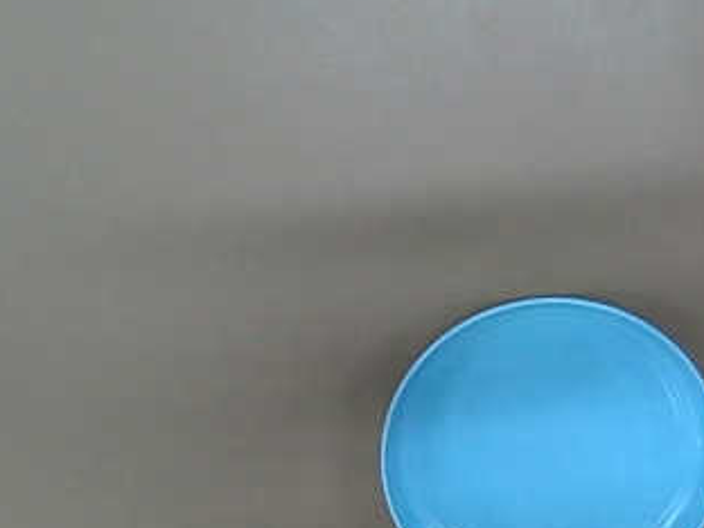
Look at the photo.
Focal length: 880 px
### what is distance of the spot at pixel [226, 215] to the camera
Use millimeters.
About 514 mm.

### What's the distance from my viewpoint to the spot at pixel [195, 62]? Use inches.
About 19.6 in.

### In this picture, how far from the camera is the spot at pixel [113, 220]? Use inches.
About 20.7 in.

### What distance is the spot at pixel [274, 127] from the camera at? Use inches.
About 19.6 in.

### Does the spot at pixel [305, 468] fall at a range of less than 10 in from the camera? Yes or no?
No.

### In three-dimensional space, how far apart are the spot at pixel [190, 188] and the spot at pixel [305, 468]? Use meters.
About 0.179 m.

